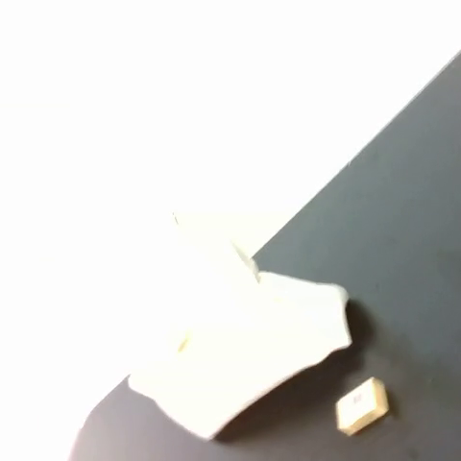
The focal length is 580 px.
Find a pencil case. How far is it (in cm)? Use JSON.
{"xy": [247, 355], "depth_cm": 48.5}
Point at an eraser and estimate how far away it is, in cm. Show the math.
Location: (362, 405)
Edge pixels: (351, 391), (371, 424)
Size in the image = √((371 − 351)² + (424 − 391)²) = 39 px
True size ≈ 2.7 cm
Distance from the camera = focal length × true size ÷ size in the image = 580 × 2.7 ÷ 39 = 40.2 cm
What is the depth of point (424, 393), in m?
0.38
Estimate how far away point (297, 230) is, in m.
0.65
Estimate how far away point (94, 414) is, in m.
0.84
